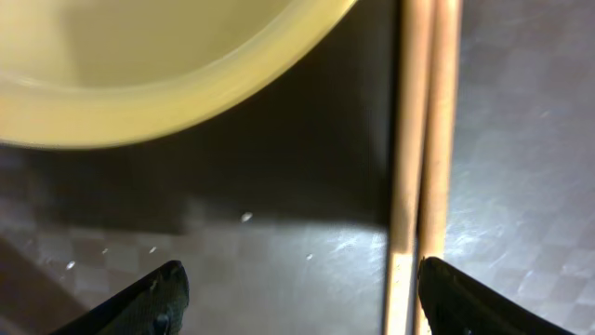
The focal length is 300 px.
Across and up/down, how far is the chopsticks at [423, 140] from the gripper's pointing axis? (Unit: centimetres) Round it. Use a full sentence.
Move the gripper 4 cm to the right and 4 cm up.
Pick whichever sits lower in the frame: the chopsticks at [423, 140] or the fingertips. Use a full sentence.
The fingertips are lower in the frame.
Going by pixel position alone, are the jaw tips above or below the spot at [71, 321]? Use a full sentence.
The jaw tips appear above the spot at [71, 321] in the image.
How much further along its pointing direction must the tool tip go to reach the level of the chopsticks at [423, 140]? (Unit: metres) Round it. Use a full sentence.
The axial distance from the jaws to the chopsticks at [423, 140] is 0.02 m.
